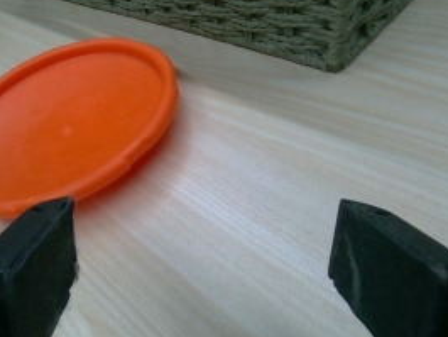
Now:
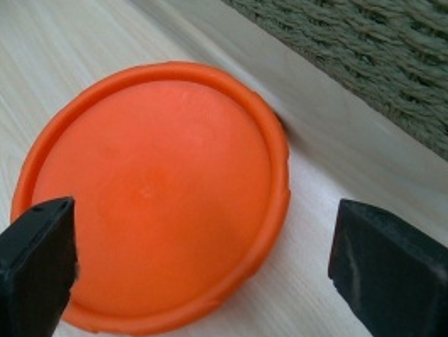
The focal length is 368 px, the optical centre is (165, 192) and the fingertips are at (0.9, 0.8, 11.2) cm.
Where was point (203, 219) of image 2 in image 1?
[115, 134]
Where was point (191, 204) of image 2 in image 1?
[105, 128]
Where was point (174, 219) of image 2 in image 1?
[91, 141]
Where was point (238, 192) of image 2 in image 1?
[139, 108]
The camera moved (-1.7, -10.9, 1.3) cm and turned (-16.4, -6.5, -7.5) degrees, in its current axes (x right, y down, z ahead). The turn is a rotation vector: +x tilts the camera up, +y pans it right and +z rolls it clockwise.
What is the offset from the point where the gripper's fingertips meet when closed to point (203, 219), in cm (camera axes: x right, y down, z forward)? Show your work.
Match in image 1: (115, 134)
Lens distortion: small
With the camera's turn undone = (115, 134) rotated by (16.4, 6.5, 7.5) degrees = (171, 15)
Parallax in y = 15 − 219 = -204 px
Pixels from centre = 15 − 192 = -177 px
Depth = (focal length × move down − pixels from centre × move ahead) ÷ parallax = (368 × (-10.9) − (-177) × 1.3) ÷ (-204) = (-4011.2 − (-230.1)) ÷ (-204) = -3781.1 ÷ (-204) = 18.5 cm
Right of the camera = (x − centre x) × depth ÷ focal length = (203 − 165) × 18.5 ÷ 368 = 1.9 cm
Down from the camera = (y − centre y) × depth ÷ focal length = (219 − 192) × 18.5 ÷ 368 = 1.4 cm
Offset = (right, down, depth) − fingertips = (1.9, 1.4, 18.5) − (0.9, 0.8, 11.2) = (1.0, 0.6, 7.3) cm
Between the fingers? no
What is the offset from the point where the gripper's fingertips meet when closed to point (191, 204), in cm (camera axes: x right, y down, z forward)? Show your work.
Match in image 1: (105, 128)
Lens distortion: small
With the camera's turn undone = (105, 128) rotated by (16.4, 6.5, 7.5) degrees = (161, 7)
Parallax in y = 7 − 204 = -197 px
Pixels from centre = 7 − 192 = -185 px
Depth = (focal length × move down − pixels from centre × move ahead) ÷ parallax = (368 × (-10.9) − (-185) × 1.3) ÷ (-197) = (-4011.2 − (-240.5)) ÷ (-197) = -3770.7 ÷ (-197) = 19.1 cm
Right of the camera = (x − centre x) × depth ÷ focal length = (191 − 165) × 19.1 ÷ 368 = 1.3 cm
Down from the camera = (y − centre y) × depth ÷ focal length = (204 − 192) × 19.1 ÷ 368 = 0.6 cm
Offset = (right, down, depth) − fingertips = (1.3, 0.6, 19.1) − (0.9, 0.8, 11.2) = (0.4, -0.2, 7.9) cm
Between the fingers? no
